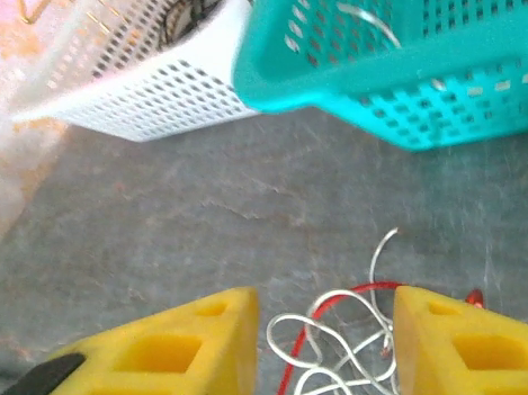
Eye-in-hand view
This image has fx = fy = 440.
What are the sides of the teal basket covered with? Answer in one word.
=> Holes
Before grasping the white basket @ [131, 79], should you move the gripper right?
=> No
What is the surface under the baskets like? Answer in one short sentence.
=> It is a dark grey surface with some lighter marks on it.
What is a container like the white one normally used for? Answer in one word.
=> Storage
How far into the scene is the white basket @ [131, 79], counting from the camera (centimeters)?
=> About 26.0 cm from the camera.
